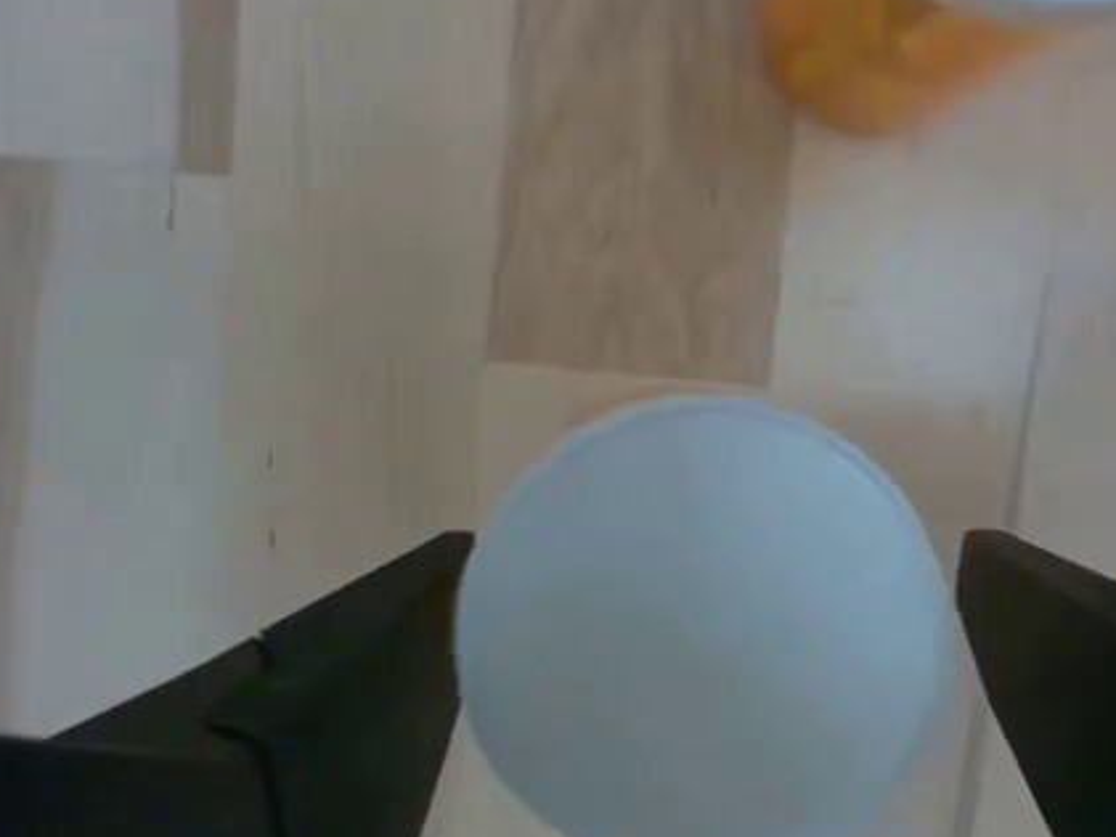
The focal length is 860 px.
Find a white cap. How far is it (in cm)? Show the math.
Location: (709, 607)
Opposite edges: (481, 542), (929, 734)
Size in pixels = √((929 - 481)² + (734 - 542)²) = 487 px
Real size ≈ 4.4 cm
Depth = focal length × real size / size in pixels = 860 × 4.4 / 487 = 7.8 cm
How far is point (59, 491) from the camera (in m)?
0.142
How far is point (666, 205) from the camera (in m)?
0.138
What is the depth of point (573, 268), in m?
0.139
